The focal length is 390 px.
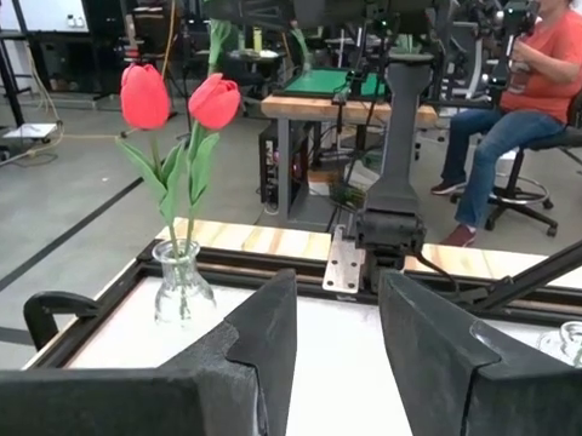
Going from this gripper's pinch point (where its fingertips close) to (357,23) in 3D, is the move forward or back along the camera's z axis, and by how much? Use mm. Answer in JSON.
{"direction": "forward", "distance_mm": 234}

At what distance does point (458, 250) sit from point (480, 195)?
168.2 cm

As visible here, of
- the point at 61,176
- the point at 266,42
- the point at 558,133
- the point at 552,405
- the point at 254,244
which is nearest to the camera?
the point at 552,405

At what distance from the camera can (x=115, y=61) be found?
4745mm

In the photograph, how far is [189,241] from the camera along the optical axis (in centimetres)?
43.6

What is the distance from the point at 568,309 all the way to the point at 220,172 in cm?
287.1

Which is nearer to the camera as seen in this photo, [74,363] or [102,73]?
[74,363]

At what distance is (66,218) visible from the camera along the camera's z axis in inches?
101.78

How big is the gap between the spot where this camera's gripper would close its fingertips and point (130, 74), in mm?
245

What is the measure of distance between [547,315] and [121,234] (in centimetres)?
233.4

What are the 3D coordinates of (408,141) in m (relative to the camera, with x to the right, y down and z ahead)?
(0.162, -0.106, 0.539)

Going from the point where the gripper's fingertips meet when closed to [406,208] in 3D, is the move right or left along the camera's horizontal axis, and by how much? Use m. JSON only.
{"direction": "right", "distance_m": 0.135}

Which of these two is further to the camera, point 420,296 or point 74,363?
point 74,363

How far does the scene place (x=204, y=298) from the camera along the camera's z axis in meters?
0.46

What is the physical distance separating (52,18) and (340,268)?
17.878ft

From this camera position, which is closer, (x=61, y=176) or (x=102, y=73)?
(x=61, y=176)

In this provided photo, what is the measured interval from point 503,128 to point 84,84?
15.882 ft

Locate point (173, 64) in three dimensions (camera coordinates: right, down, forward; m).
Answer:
(-1.180, -1.549, 3.999)

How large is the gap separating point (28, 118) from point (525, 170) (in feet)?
16.43

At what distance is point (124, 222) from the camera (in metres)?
2.54

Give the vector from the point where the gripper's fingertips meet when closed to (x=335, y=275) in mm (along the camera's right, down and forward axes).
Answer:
(52, 65, 472)

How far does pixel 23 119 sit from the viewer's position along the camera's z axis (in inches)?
165.87

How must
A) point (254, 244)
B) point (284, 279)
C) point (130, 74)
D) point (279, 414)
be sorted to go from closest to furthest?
point (279, 414), point (284, 279), point (130, 74), point (254, 244)

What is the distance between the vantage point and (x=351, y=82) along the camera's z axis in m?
1.85

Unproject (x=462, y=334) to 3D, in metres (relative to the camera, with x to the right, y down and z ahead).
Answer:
(0.030, 0.020, 0.067)

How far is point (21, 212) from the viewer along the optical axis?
2.65 metres

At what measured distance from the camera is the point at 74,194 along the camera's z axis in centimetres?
289.9
